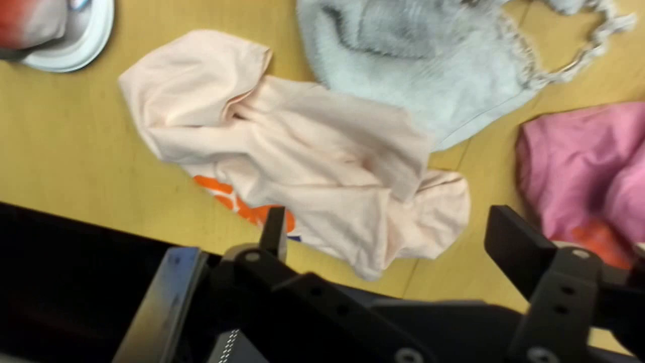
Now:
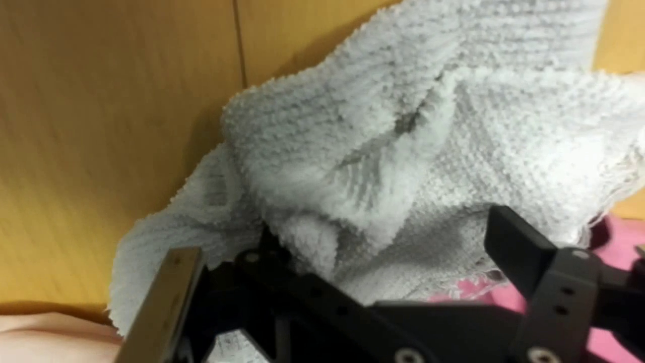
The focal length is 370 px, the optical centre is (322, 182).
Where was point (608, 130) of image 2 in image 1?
out of view
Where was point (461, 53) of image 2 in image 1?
out of view
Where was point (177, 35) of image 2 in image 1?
out of view
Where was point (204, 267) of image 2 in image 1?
on the gripper
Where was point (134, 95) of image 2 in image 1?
out of view
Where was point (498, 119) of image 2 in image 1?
out of view
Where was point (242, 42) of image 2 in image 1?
out of view
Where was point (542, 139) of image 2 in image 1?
out of view
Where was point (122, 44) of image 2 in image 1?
out of view
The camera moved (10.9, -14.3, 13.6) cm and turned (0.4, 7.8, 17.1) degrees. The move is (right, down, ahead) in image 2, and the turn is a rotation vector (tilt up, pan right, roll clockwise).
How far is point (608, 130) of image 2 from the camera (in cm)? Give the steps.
In image 1: out of view, so can't triangulate
Depth by eye ~ 14.9 cm
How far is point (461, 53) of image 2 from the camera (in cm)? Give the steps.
In image 1: out of view, so can't triangulate
Depth by eye ~ 14.0 cm
